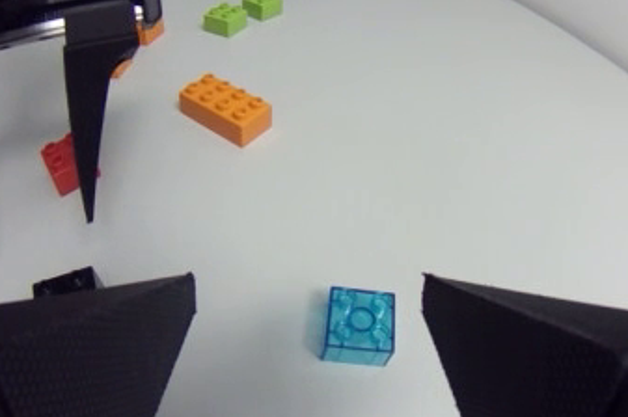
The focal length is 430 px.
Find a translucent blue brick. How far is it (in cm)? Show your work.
Location: (362, 324)
Opposite edges: (324, 323), (393, 330)
Apparent span = √((393 - 324)² + (330 - 323)²) = 69 px
True span ≈ 3.1 cm
Distance from the camera = focal length × true span / apparent span = 430 × 3.1 / 69 = 19.3 cm
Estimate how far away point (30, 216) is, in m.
0.223
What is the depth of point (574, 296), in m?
0.218
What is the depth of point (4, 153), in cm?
25.9
